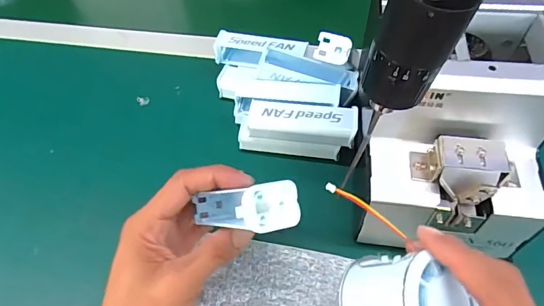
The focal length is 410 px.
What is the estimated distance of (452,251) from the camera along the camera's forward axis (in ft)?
0.702

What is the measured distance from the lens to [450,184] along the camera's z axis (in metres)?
0.293

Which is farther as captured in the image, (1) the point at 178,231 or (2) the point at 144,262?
(1) the point at 178,231

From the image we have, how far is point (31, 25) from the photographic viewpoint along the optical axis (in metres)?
0.547

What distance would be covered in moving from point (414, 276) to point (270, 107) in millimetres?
216

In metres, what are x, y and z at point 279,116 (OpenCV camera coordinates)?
(0.006, -0.034, 0.381)

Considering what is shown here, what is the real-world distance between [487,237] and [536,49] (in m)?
0.147

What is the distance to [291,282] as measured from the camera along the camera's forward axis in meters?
0.339

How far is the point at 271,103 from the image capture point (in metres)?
0.388

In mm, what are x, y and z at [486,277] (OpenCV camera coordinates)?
(103, 60, 201)

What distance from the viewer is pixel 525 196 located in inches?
11.72

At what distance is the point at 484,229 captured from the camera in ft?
1.057

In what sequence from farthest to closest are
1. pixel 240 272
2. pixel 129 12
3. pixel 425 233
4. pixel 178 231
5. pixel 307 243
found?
1. pixel 129 12
2. pixel 307 243
3. pixel 240 272
4. pixel 178 231
5. pixel 425 233

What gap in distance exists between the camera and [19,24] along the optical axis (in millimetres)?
543

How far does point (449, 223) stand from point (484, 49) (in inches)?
5.99

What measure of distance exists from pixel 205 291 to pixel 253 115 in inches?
6.34

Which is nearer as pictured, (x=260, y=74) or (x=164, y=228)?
(x=164, y=228)

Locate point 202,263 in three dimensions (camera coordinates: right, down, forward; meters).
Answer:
(-0.047, 0.074, 0.273)

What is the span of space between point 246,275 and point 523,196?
0.217 m

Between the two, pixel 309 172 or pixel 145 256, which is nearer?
pixel 145 256

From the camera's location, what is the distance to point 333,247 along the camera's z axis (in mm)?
377

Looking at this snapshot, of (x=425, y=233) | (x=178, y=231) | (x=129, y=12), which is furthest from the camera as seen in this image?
(x=129, y=12)

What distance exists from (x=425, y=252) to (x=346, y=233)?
152mm
